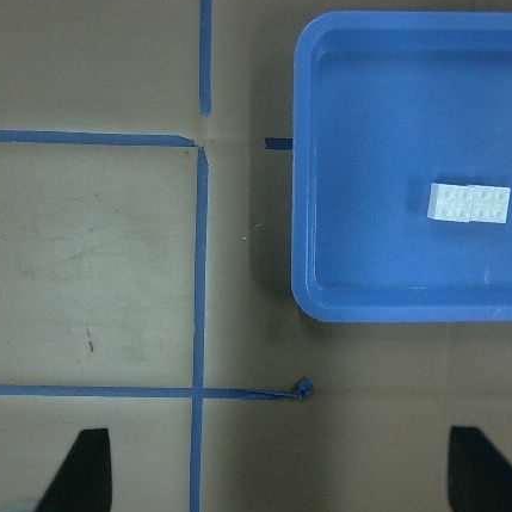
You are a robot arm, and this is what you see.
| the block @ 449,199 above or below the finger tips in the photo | above |
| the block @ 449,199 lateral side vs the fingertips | right |
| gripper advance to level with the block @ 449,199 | 34 centimeters |
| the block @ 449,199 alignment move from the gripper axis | right by 17 centimeters, then up by 5 centimeters |
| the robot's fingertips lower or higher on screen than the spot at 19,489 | higher |
